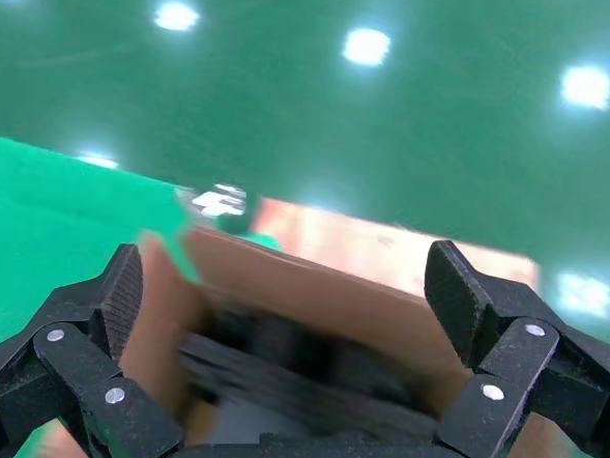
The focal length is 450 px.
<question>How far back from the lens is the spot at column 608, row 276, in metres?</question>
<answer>0.47 m.</answer>
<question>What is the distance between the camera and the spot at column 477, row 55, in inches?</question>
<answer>22 in.</answer>
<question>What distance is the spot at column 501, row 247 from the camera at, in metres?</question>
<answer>0.48 m.</answer>
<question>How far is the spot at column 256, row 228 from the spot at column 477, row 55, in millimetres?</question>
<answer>334 mm.</answer>
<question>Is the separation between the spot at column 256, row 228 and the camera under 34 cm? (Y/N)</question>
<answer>N.</answer>
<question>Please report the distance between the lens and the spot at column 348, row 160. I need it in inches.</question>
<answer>20 in.</answer>
